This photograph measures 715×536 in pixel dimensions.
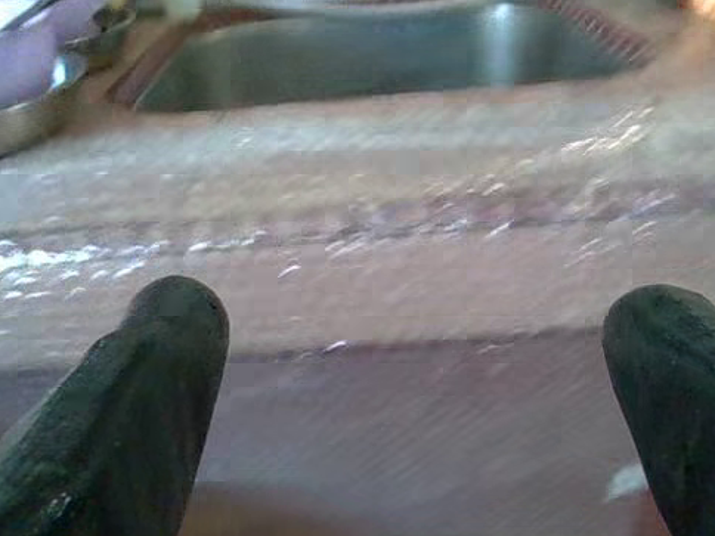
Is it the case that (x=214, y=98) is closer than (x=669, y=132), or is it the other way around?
(x=669, y=132)

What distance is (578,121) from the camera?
334 mm

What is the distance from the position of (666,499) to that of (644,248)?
0.212 meters

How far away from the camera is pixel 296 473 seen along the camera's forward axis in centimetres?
42.3

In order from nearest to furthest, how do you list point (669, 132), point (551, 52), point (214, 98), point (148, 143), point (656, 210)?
point (656, 210)
point (669, 132)
point (148, 143)
point (551, 52)
point (214, 98)

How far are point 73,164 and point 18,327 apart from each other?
10.3 centimetres

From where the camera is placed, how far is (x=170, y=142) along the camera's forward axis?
0.364 meters

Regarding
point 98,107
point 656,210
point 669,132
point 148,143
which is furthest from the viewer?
point 98,107

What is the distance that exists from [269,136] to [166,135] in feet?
0.232

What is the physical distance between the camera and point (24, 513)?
54 millimetres

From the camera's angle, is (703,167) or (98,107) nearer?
(703,167)

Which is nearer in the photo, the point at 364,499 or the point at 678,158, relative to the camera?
the point at 678,158

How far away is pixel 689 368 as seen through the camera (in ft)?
0.248

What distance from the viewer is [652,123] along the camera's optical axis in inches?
12.89

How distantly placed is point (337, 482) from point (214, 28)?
1.698 feet

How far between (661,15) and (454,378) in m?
0.439

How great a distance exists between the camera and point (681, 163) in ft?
0.940

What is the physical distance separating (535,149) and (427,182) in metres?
0.066

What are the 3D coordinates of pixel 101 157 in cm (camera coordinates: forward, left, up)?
(35.5, 15.0, 6.5)

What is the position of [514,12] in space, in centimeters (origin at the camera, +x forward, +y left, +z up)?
(66.6, -17.5, 28.4)

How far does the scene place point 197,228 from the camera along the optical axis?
0.916 feet

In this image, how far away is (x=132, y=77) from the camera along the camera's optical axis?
0.531m

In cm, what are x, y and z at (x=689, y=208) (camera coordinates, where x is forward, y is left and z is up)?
(26.3, -14.9, 2.7)
